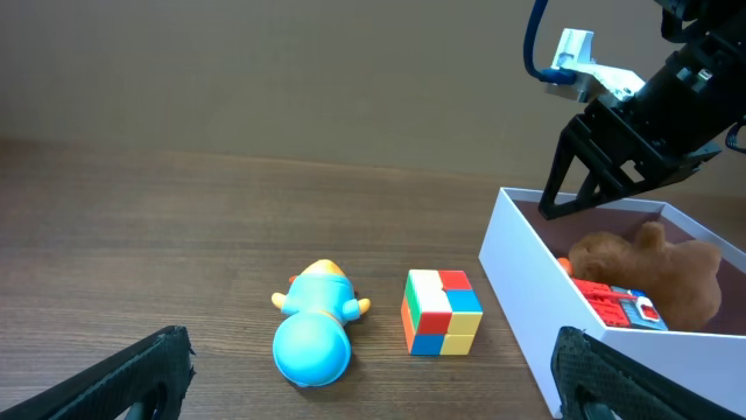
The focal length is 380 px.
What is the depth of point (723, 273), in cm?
33.5
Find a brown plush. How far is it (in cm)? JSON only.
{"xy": [664, 268], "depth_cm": 32.0}
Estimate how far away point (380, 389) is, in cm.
27.3
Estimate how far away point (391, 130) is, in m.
0.60
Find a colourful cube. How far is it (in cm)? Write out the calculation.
Position in the image: (441, 308)
Opposite edges: (441, 271), (441, 354)
Span in pixels = 354 − 271 = 83 px
Real span ≈ 6.6 cm
Distance from the camera = focal length × real span ÷ span in pixels = 380 × 6.6 ÷ 83 = 30.2 cm
